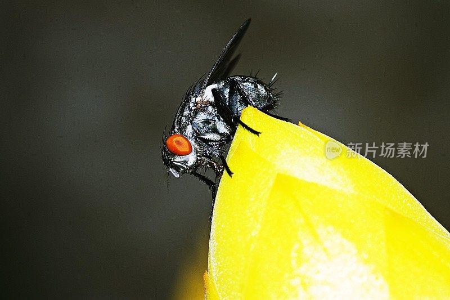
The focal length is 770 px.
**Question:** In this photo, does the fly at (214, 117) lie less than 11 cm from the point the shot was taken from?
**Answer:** Yes

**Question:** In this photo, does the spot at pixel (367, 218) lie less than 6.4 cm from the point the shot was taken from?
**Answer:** Yes

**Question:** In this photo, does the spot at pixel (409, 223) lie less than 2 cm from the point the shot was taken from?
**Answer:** No

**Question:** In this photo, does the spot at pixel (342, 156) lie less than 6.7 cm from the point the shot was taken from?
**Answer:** Yes

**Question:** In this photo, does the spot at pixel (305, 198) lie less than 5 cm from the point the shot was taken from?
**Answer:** Yes

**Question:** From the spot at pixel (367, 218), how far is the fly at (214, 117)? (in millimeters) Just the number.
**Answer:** 17

